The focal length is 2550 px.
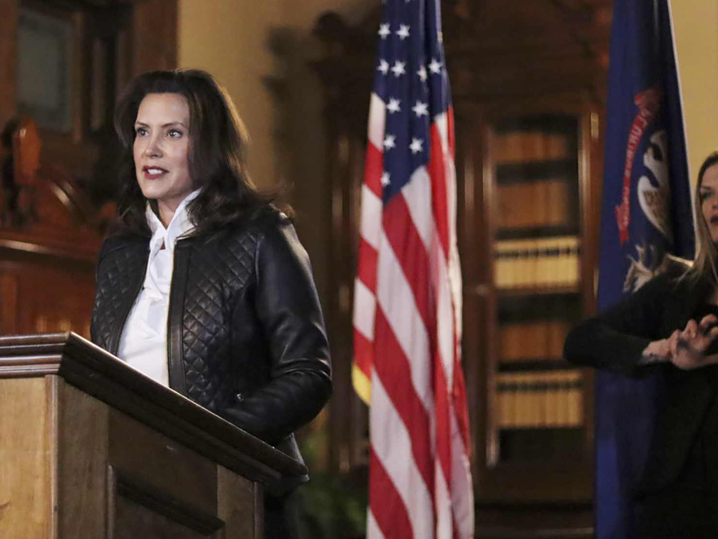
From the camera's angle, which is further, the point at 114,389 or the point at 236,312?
the point at 236,312

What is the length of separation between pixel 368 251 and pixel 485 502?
3.09m

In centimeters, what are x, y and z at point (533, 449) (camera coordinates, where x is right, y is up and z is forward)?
(75, -78, 1101)

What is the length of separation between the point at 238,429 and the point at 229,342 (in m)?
0.81

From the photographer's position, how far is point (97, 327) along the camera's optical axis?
13.5 feet

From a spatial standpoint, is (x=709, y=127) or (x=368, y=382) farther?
(x=709, y=127)

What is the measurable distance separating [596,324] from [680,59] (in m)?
5.23

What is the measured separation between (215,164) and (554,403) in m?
6.92

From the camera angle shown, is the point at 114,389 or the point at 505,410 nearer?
the point at 114,389

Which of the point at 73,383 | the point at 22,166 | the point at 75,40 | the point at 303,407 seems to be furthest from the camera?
the point at 75,40

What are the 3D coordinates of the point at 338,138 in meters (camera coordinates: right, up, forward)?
(-0.10, 0.61, 11.87)

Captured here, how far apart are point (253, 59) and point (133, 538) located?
9843 mm

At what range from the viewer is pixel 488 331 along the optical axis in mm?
11123

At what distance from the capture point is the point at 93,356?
258 centimetres

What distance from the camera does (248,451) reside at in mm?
3146

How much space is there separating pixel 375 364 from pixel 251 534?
15.1 ft

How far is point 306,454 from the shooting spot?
37.4ft

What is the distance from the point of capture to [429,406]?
25.3 feet

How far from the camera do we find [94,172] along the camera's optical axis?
10.6 m

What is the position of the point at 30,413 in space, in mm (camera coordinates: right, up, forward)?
(-326, -143, 2533)

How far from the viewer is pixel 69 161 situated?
408 inches

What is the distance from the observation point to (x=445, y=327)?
774 cm

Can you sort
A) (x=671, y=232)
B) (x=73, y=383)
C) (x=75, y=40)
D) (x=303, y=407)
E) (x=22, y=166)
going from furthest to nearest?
(x=75, y=40) > (x=22, y=166) > (x=671, y=232) > (x=303, y=407) > (x=73, y=383)
